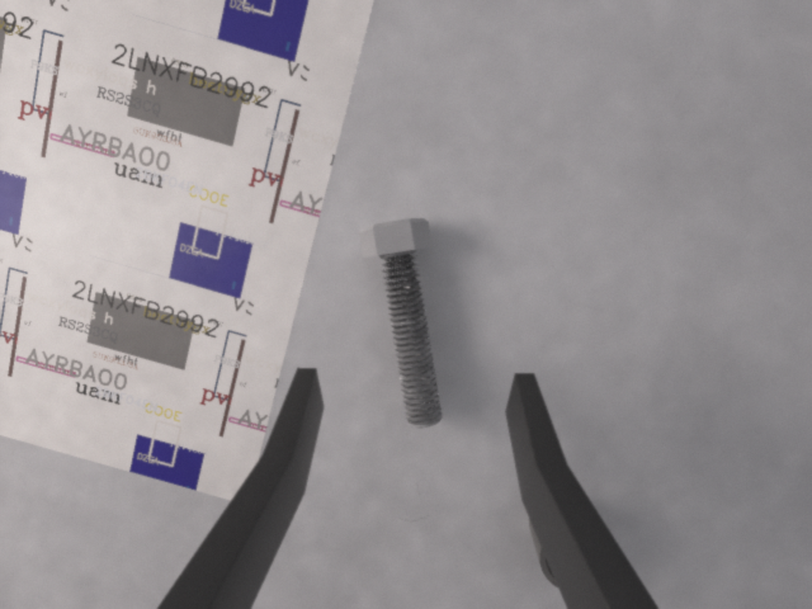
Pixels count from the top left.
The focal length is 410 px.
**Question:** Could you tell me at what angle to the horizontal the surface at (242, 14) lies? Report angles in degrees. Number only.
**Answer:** 0

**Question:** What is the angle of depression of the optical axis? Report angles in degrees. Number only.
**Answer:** 82

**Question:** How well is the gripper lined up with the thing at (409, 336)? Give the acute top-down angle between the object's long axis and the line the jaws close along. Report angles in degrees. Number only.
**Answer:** 80

